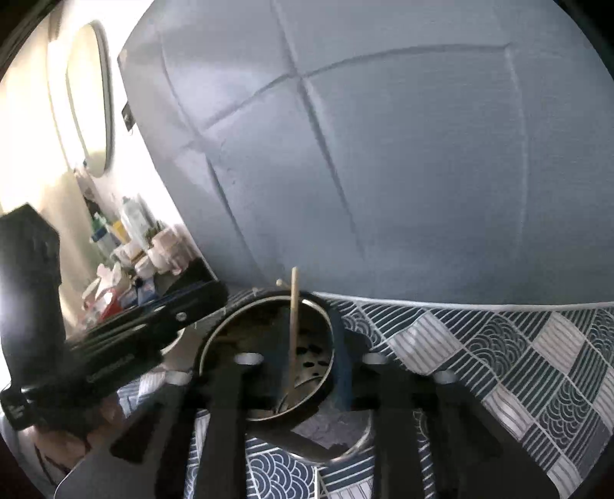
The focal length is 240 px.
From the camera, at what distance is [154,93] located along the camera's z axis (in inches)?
10.78

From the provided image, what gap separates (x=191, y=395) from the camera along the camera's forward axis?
0.210 feet

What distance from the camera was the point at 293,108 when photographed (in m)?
0.212

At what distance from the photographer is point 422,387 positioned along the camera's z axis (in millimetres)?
63

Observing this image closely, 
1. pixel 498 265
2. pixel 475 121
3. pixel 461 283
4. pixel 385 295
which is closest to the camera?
pixel 475 121

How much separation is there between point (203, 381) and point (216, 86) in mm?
313

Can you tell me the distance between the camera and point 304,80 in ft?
0.613

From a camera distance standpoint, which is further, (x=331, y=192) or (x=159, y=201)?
(x=159, y=201)

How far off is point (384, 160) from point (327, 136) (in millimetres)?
63

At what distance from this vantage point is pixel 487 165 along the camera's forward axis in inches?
6.19

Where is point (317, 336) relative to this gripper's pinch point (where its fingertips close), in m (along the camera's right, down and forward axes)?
(0.007, 0.022, 0.031)

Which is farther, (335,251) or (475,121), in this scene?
(335,251)

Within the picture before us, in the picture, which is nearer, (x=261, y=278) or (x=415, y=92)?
(x=415, y=92)

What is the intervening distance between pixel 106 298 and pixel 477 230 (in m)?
0.693

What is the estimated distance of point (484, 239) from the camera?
0.201 m

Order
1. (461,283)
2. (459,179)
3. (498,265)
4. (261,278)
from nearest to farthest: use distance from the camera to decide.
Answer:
(459,179) → (498,265) → (461,283) → (261,278)

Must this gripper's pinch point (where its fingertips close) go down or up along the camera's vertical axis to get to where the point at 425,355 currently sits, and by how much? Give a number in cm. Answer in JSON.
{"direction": "down", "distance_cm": 8.6}

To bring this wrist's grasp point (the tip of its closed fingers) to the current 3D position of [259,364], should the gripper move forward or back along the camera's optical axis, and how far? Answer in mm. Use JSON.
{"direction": "back", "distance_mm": 48}

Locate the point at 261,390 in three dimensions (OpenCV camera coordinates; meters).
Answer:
(-0.015, 0.047, 0.071)

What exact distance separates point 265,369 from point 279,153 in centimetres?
24.0

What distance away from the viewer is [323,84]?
0.183 m

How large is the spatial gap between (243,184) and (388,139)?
8.19 inches

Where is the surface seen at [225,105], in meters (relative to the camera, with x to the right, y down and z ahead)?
(-0.102, -0.189, 0.242)

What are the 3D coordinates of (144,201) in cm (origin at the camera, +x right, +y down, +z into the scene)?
(-43.1, -14.2, 51.4)

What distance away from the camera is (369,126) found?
7.57 inches

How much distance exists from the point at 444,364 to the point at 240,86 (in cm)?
40.6

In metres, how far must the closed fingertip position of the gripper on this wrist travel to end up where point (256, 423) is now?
0.065
